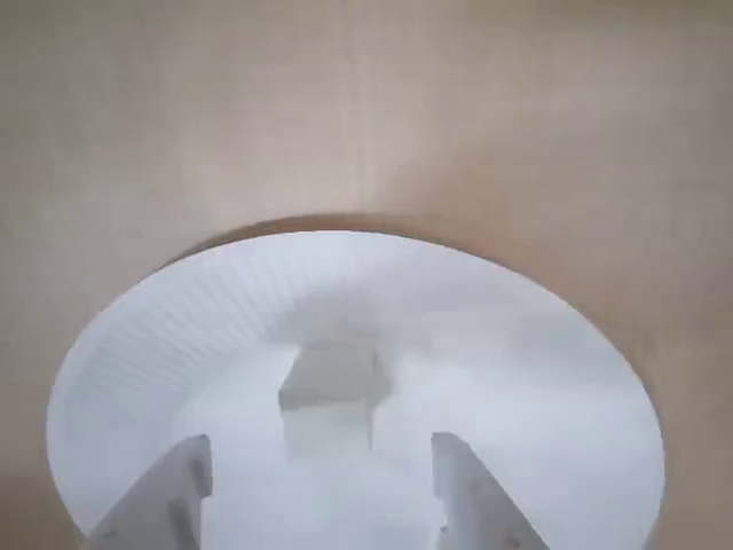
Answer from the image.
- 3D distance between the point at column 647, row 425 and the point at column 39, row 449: 9.0 inches
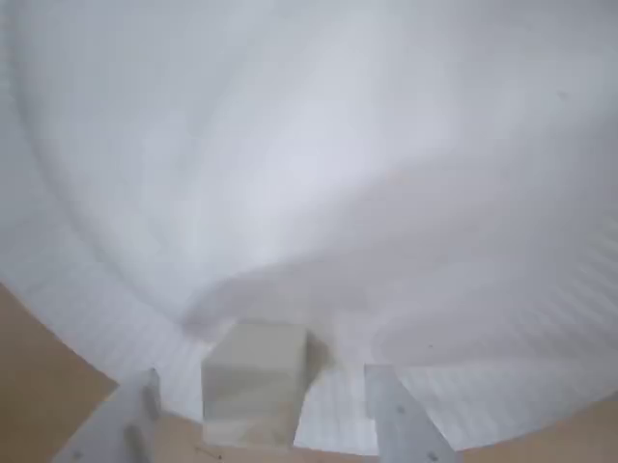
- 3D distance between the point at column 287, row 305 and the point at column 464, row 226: 2.5 inches
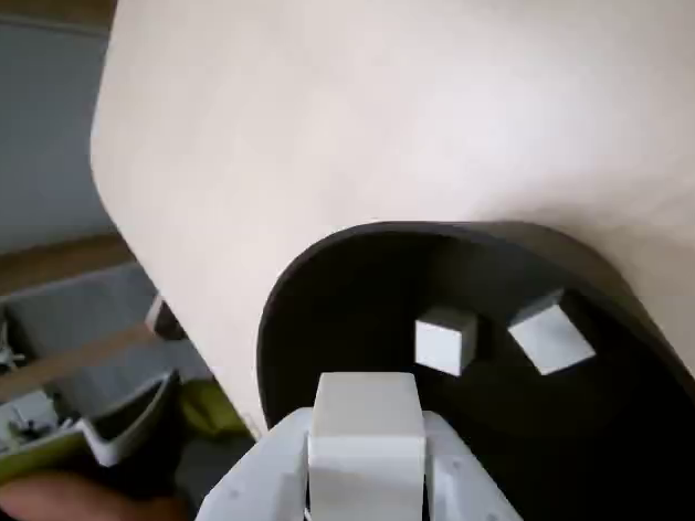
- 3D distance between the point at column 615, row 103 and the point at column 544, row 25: 1.6 inches
